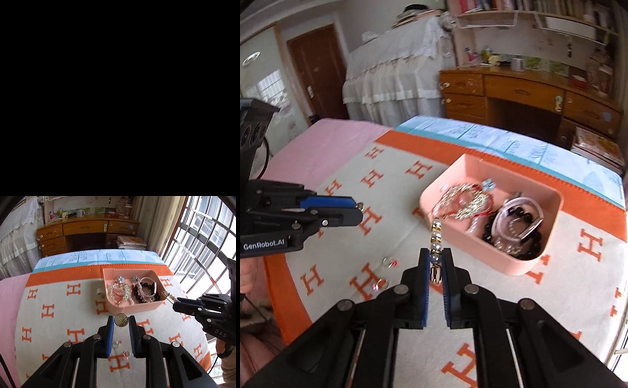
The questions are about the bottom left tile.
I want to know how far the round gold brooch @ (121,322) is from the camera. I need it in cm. 12.5 centimeters.
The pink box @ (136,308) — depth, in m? 0.236 meters.
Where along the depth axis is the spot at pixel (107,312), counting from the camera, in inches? 9.9 inches.
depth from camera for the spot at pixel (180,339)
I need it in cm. 21.8 centimeters.
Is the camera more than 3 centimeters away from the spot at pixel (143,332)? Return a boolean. True
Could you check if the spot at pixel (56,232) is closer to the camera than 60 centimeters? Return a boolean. False
